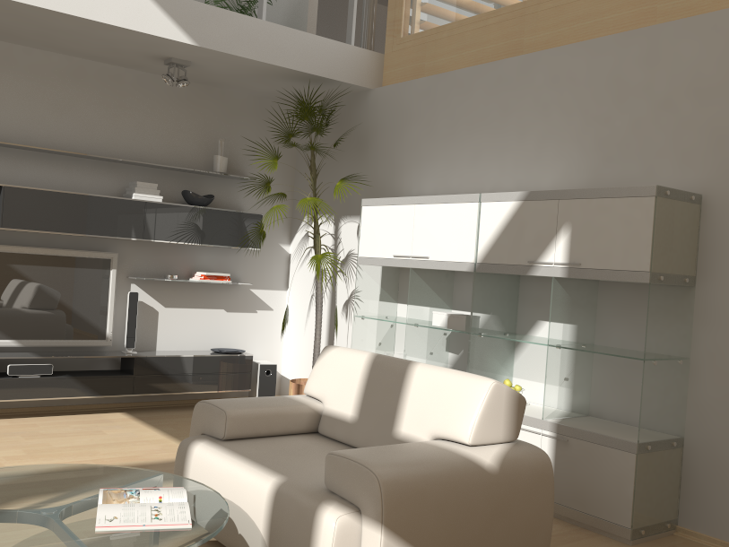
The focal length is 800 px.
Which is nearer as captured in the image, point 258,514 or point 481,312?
point 258,514

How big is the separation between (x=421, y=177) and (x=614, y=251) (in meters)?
2.13

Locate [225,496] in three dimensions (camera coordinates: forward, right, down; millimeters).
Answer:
(3254, -566, 909)

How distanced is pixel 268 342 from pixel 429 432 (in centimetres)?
409

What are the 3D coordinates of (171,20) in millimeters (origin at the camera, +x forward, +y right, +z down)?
(5393, -1293, -1701)

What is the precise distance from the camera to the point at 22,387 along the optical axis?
571cm

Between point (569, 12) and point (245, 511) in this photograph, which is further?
point (569, 12)

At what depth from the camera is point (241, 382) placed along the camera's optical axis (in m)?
6.73

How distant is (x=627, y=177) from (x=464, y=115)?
1.46 meters

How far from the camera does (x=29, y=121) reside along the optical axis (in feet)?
19.5

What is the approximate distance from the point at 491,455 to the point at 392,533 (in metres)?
0.58

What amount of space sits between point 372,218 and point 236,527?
2.90 metres

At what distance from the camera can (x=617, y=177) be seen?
4.47m

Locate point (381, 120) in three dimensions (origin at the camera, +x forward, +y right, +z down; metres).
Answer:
(6.28, 0.14, -1.21)

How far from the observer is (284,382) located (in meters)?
7.25

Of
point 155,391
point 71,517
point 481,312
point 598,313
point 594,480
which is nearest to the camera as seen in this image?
point 71,517

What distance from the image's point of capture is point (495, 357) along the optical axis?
4914 millimetres

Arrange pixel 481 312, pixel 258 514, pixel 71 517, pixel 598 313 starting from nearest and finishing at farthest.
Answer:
pixel 71 517, pixel 258 514, pixel 598 313, pixel 481 312

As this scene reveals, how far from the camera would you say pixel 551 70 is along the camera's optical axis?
490 centimetres

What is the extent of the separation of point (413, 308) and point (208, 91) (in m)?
2.82

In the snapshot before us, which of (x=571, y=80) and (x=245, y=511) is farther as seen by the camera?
(x=571, y=80)

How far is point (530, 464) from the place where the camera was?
3141 mm

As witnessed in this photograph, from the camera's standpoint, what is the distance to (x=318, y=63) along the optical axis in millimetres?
6095
